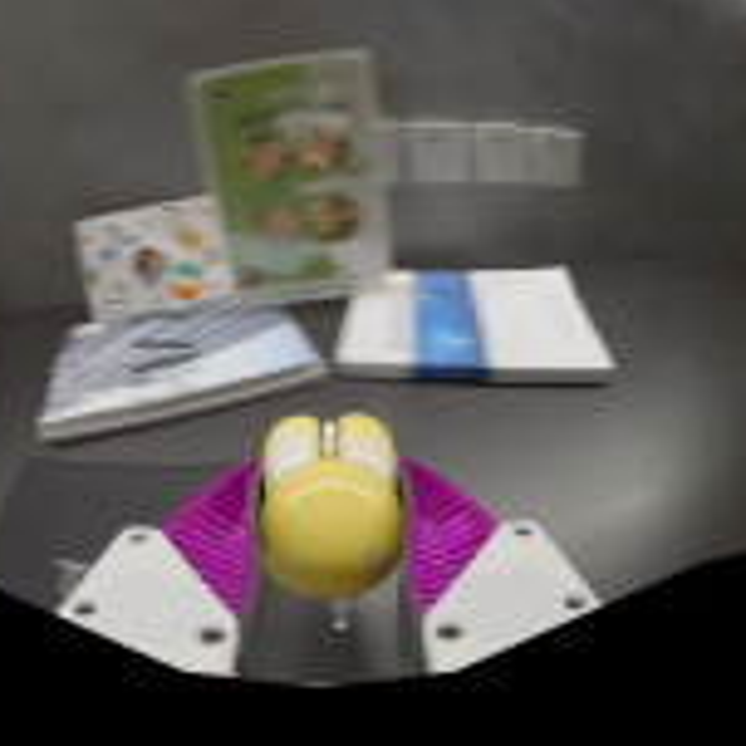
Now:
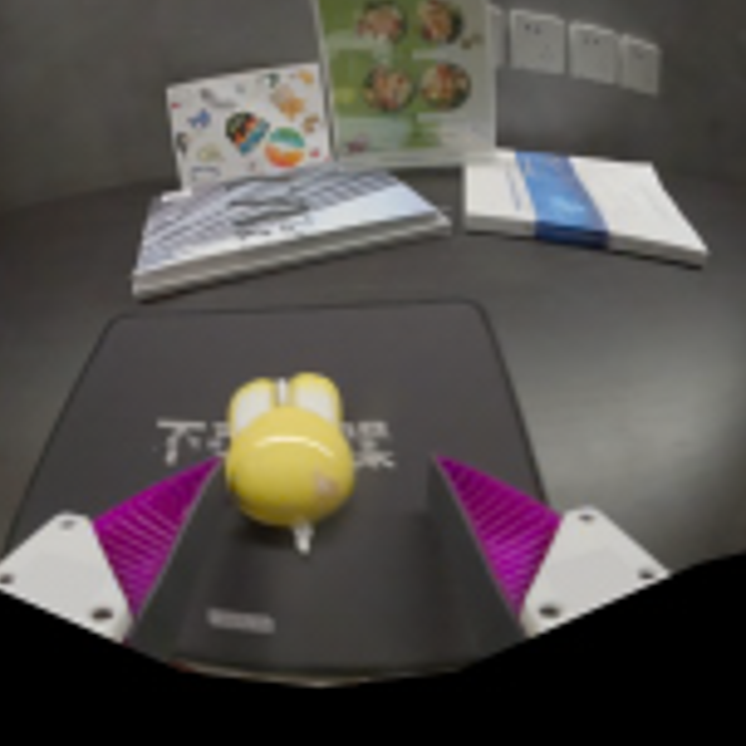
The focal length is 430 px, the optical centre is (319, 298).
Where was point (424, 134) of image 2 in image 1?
[315, 266]
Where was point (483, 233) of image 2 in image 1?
[360, 378]
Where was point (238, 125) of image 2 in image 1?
[142, 259]
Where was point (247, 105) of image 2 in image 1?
[151, 239]
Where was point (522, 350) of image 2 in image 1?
hidden
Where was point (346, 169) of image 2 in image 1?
[240, 305]
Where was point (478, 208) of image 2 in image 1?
[353, 355]
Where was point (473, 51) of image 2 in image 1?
[361, 177]
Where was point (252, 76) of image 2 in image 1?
[157, 209]
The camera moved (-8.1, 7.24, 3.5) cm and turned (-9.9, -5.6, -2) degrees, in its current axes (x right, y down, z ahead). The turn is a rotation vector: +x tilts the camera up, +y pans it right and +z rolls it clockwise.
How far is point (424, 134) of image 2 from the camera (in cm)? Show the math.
Match in image 1: (315, 266)
Lens distortion: too large to triangulate
Estimated depth ≈ 50.9 cm
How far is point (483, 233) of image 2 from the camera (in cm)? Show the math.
Match in image 1: (360, 378)
Lens distortion: too large to triangulate
Estimated depth ≈ 40.9 cm
